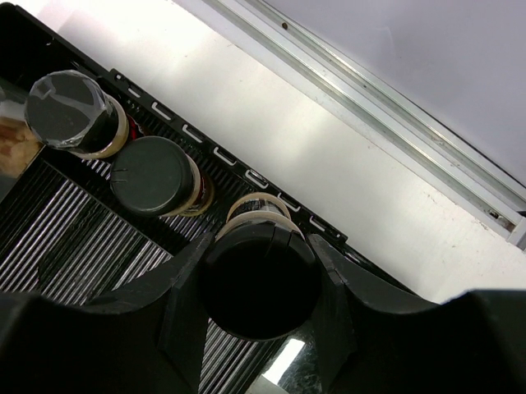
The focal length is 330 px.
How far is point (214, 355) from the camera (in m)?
0.255
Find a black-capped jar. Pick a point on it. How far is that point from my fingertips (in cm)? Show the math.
Where the fingertips would meet: at (260, 241), depth ≈ 14.9 cm
Black-capped jar: at (156, 180), depth ≈ 16.0 cm
Forward = object depth − fingertip depth = 16.0 − 14.9 = 1.1 cm
Right of the fingertips ≈ -5.1 cm
Down from the fingertips ≈ -2.8 cm
Total distance = √(forward² + right² + down²) = √(1.1² + (-5.1)² + (-2.8)²) = 5.9 cm
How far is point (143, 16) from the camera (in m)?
0.281
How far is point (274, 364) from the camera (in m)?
0.259
